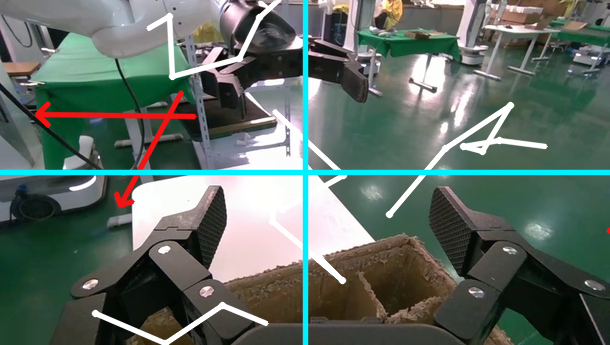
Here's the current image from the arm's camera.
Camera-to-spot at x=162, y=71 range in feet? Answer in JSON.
{"answer_ft": 4.4}

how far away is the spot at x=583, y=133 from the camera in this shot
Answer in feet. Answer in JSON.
{"answer_ft": 10.1}

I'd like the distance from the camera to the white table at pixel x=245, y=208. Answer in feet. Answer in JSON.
{"answer_ft": 3.1}

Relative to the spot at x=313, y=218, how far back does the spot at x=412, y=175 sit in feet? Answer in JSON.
{"answer_ft": 4.8}

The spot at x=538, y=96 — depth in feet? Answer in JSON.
{"answer_ft": 13.1}

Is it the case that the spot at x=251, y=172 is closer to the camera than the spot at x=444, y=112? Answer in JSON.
{"answer": true}

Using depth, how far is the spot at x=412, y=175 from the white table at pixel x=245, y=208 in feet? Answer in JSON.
{"answer_ft": 5.7}

